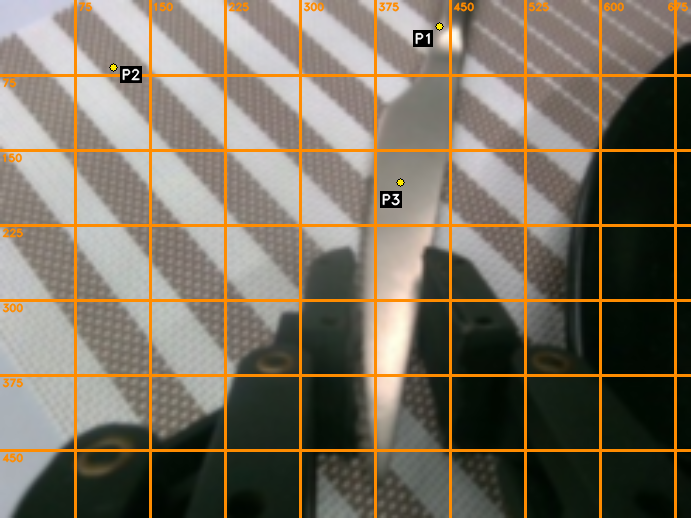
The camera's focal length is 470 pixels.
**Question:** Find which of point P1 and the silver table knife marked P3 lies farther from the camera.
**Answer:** Point P1.

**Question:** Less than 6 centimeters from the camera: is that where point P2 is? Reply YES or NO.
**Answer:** NO.

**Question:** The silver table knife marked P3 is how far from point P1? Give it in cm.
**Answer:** Around 6 centimeters.

